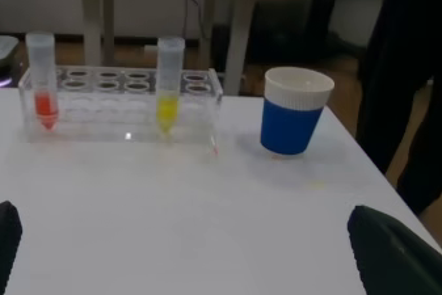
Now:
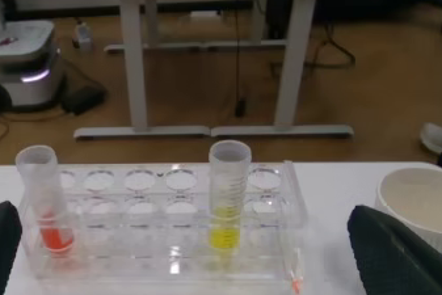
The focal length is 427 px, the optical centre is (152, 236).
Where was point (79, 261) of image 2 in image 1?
[61, 130]
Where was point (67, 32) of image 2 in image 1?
hidden
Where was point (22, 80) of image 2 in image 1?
out of view
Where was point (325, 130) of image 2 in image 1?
hidden
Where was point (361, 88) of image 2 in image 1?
hidden
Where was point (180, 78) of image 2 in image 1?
hidden
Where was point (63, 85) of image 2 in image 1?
hidden
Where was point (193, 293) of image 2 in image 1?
[144, 152]
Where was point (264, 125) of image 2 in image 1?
hidden
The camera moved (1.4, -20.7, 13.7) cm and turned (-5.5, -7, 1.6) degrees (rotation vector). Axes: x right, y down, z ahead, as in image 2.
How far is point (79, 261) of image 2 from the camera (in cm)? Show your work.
Same point in image 1: (61, 130)
Lens distortion: small
With the camera's turn undone = (61, 130) rotated by (5.5, 7, -1.6) degrees = (109, 90)
Shift in y = 90 − 261 = -171 px
Pixels from centre = 90 − 236 = -146 px
Depth = (focal length × move down − pixels from centre × move ahead) ÷ shift = (427 × (-20.7) − (-146) × 13.7) ÷ (-171) = (-8838.9 − (-2000.2)) ÷ (-171) = -6838.7 ÷ (-171) = 40.0 cm
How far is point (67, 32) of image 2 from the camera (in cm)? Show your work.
Same point in image 1: hidden, so can't triangulate
Depth by eye ≈ 287.8 cm
